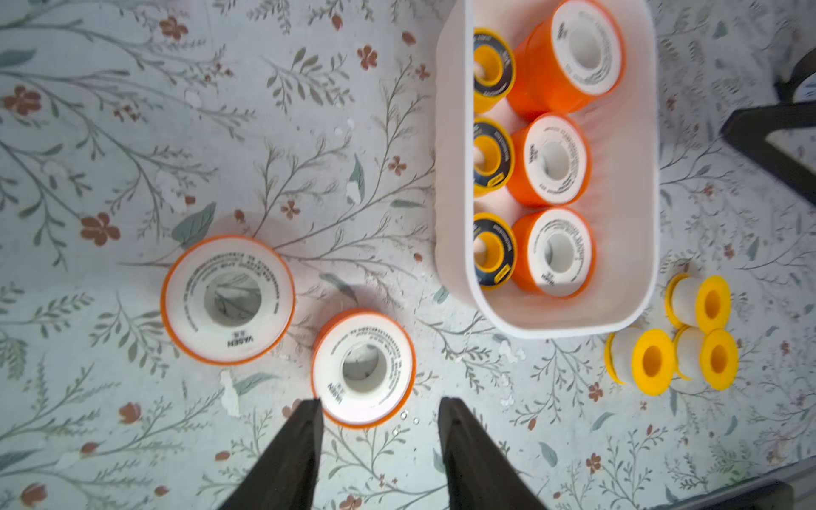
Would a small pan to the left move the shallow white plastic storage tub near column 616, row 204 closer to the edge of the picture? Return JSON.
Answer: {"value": "yes"}
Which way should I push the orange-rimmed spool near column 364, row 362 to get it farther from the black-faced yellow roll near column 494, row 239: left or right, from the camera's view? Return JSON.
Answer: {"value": "left"}
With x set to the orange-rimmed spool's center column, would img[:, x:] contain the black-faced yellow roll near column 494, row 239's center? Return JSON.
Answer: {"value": "yes"}
